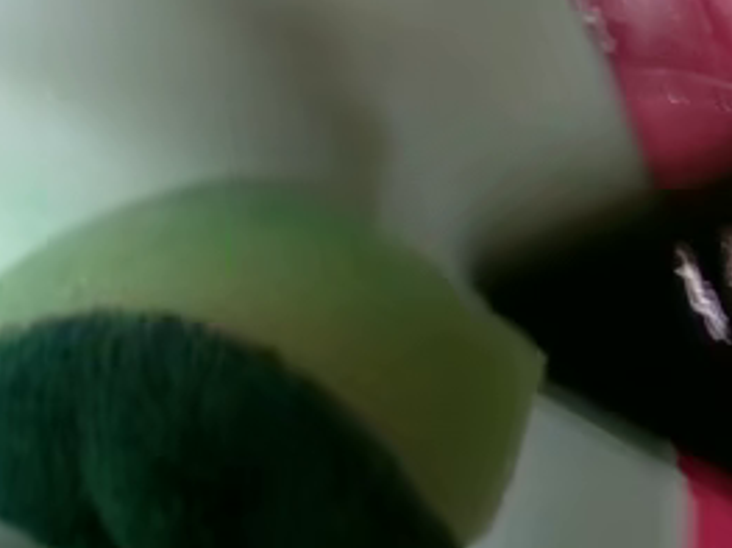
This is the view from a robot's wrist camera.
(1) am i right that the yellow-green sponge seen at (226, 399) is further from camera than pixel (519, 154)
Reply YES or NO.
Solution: NO
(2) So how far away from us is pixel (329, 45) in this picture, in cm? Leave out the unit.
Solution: 9.7
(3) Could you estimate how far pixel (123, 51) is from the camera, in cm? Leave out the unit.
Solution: 8.5
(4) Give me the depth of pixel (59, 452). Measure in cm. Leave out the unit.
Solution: 7.7
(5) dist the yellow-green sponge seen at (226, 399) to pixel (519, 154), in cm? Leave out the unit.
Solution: 5.6
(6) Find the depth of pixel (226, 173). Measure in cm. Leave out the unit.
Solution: 9.2
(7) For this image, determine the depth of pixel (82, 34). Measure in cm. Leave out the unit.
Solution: 8.2
